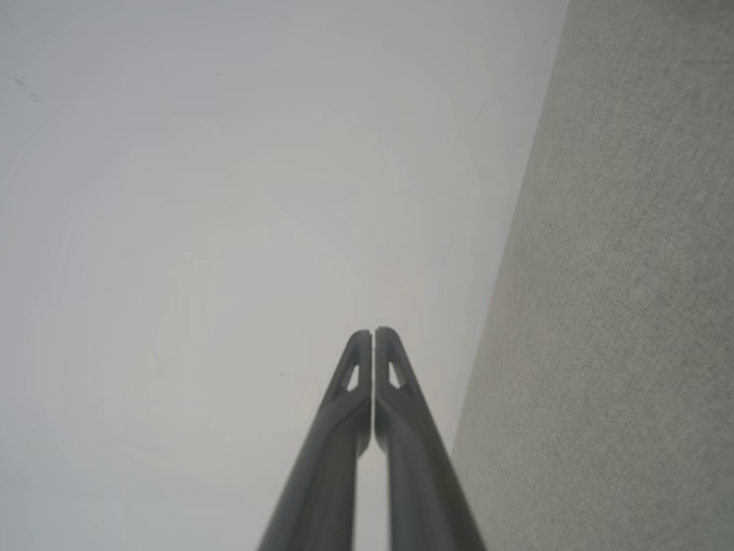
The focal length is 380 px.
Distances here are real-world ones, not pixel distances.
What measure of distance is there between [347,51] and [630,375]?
1.461 feet

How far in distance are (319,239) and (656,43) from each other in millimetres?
431

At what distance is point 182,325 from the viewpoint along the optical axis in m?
0.602

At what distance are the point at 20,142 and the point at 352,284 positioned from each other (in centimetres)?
47.2

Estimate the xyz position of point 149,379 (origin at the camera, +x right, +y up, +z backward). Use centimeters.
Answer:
(-37.4, -18.0, -64.2)

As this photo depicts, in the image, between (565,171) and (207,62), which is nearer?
(565,171)

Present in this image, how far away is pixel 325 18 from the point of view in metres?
0.440

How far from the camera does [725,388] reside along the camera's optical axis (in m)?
0.143

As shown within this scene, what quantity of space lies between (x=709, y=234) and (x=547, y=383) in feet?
0.533

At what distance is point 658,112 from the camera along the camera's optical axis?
0.606 ft

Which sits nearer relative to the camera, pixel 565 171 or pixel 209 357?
pixel 565 171

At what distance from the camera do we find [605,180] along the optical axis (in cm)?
22.5

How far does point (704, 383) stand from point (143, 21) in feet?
1.901

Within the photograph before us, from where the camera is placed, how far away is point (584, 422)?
0.231 m

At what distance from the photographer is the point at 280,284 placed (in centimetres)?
58.0

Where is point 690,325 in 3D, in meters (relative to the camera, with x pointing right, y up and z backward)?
(0.140, -0.022, -0.160)

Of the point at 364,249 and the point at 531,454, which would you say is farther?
the point at 364,249

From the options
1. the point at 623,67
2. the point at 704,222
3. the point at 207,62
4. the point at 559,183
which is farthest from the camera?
the point at 207,62

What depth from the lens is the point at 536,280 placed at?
12.27 inches

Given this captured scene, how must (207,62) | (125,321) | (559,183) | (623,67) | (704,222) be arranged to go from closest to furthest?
(704,222) → (623,67) → (559,183) → (207,62) → (125,321)

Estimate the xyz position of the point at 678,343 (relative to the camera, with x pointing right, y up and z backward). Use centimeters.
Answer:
(14.0, -3.1, -16.6)

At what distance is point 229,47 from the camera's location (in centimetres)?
44.0

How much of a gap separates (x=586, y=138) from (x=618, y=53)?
5.2 cm
